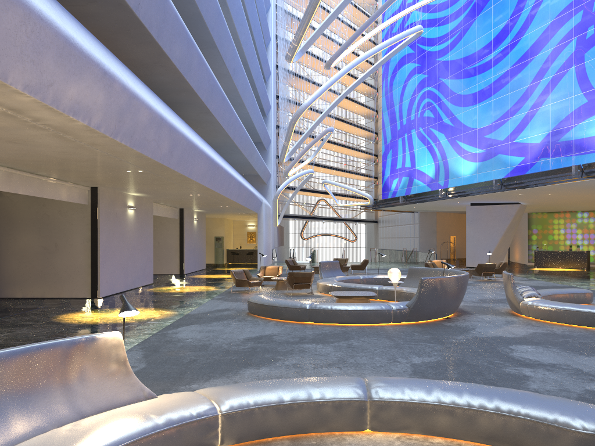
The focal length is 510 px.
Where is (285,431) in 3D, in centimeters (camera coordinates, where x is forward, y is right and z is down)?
(455, -11, 169)

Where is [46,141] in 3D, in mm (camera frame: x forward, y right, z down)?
(8652, -4212, -1667)

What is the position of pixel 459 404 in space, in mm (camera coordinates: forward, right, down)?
(4463, 1408, 1421)

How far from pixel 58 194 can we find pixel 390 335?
9799 millimetres

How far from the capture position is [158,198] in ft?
68.0

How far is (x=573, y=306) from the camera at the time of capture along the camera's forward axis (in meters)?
10.5

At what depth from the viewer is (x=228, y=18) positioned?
76.0 ft

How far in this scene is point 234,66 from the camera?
21.1m

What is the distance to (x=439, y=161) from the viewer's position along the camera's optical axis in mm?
33134

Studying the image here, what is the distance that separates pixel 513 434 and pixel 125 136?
745 cm

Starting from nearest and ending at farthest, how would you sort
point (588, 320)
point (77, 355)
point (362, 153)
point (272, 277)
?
point (77, 355), point (588, 320), point (272, 277), point (362, 153)

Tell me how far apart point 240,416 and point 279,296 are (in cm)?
1186

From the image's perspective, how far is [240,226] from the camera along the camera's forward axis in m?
43.5

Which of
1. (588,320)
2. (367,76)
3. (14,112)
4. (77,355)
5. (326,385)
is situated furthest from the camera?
(367,76)

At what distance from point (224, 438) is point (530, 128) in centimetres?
2511

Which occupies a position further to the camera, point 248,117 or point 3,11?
point 248,117

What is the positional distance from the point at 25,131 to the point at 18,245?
9.38 m

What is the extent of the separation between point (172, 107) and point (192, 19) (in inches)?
129

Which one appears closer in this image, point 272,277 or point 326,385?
point 326,385

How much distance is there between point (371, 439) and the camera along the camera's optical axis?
4.60 m

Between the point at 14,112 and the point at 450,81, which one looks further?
the point at 450,81

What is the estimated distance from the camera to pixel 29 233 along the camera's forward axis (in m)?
15.9

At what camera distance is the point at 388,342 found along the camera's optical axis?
8894mm
